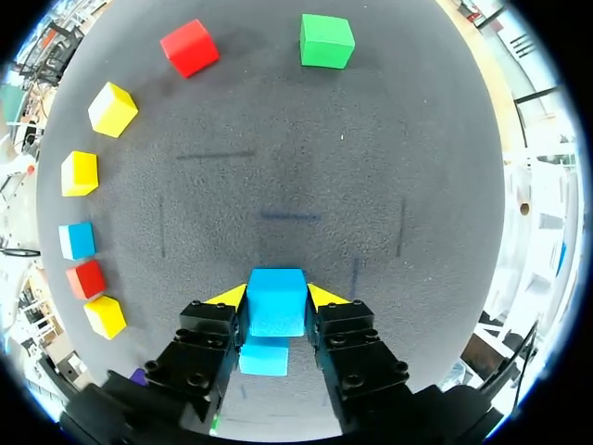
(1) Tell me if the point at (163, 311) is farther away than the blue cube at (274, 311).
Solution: Yes
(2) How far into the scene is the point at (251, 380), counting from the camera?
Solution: Approx. 12.9 centimeters
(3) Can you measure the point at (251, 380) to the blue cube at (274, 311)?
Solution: Approx. 11.3 centimeters
